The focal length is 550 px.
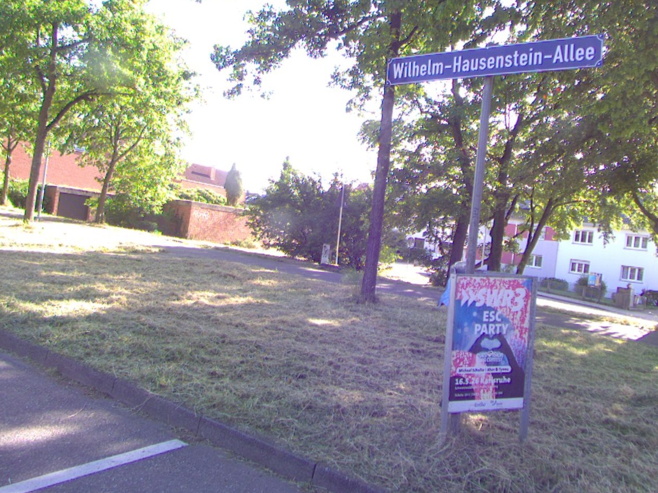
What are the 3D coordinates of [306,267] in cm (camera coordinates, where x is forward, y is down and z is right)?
(1967, 70, -78)

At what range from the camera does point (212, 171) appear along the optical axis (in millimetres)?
78641

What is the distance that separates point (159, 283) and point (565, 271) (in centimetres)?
4730

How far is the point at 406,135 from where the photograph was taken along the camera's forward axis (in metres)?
23.2

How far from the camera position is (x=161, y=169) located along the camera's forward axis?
3199cm

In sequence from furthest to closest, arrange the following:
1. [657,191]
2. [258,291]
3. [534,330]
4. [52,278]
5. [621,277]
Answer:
1. [621,277]
2. [657,191]
3. [258,291]
4. [52,278]
5. [534,330]

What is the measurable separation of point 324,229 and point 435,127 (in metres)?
6.61

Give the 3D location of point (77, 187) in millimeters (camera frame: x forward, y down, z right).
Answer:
(46681, -4804, -21202)

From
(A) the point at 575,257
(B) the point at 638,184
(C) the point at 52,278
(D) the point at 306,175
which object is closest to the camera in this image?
(C) the point at 52,278

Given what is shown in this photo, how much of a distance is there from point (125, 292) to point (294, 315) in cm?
257

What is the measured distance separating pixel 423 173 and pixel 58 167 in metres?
32.8

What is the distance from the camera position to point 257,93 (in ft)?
39.2

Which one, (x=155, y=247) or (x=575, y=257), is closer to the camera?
(x=155, y=247)

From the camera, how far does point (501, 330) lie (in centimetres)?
368

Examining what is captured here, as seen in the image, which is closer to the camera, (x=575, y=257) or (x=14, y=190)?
(x=14, y=190)

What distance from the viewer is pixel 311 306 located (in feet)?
30.3

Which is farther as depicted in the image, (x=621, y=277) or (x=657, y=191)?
(x=621, y=277)

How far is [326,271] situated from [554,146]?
8.66m

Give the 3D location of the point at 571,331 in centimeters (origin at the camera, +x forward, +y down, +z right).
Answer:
(1070, 161, 479)

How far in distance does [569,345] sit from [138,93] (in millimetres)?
14933

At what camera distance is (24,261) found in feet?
35.2

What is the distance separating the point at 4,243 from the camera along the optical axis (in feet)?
45.7

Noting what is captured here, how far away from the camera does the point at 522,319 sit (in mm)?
3720
